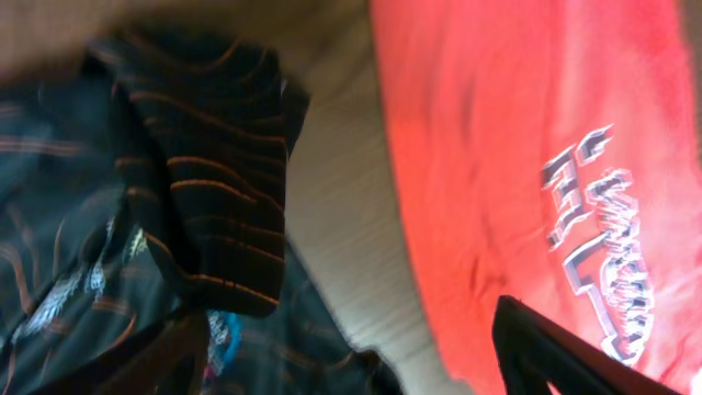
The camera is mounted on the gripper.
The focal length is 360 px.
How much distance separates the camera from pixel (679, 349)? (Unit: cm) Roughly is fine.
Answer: I'd estimate 26 centimeters.
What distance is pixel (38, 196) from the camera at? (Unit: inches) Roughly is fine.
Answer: Somewhere near 7 inches.
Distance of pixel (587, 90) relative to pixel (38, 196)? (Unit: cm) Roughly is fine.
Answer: Best guess: 31 centimeters.
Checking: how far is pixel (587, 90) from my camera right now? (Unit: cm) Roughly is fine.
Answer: The depth is 21 centimeters.
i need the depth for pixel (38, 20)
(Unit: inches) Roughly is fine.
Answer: Roughly 7 inches.
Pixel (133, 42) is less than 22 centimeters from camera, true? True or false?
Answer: True.
